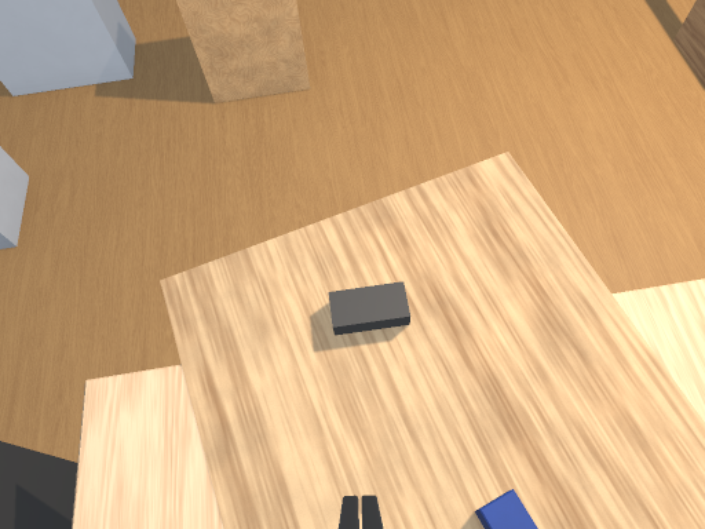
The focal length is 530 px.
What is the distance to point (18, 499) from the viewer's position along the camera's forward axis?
626mm

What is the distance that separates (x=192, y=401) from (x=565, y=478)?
0.30 metres

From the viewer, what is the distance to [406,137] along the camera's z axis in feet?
5.52

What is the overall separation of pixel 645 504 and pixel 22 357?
1.48 metres

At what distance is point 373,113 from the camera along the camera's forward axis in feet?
5.70

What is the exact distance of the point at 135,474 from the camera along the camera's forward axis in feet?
1.36

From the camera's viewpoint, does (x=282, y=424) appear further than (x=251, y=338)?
No

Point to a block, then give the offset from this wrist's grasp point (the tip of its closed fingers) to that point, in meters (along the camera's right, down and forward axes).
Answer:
(369, 307), offset (0.012, -0.041, 0.292)

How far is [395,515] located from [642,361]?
0.780 ft

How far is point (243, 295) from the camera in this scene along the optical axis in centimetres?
48.5

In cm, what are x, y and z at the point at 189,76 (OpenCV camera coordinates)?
(-57.8, -66.5, 186.7)

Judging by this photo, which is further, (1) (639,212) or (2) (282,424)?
(1) (639,212)

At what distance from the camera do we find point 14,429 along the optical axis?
4.278 feet

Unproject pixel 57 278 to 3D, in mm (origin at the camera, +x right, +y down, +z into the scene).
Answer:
(-841, 41, 1502)

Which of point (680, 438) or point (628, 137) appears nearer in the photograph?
point (680, 438)

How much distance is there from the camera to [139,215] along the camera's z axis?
1.59 m

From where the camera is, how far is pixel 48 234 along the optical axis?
1.57 meters

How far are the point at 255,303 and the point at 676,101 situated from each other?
5.748 ft
